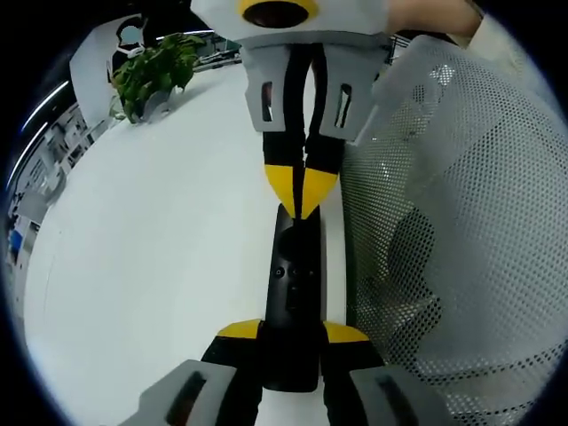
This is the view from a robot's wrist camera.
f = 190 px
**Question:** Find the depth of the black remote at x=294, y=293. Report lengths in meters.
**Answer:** 0.127 meters.

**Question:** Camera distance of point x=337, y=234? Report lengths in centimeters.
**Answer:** That's 16.5 centimeters.

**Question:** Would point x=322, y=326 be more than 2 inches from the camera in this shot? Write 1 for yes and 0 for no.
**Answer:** 1

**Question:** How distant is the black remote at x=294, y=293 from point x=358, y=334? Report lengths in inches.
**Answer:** Close to 2.2 inches.

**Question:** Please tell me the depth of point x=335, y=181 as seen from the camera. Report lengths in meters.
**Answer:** Looks like 0.119 meters.

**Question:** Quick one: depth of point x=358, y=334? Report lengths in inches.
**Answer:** Point x=358, y=334 sits about 3.3 inches away.

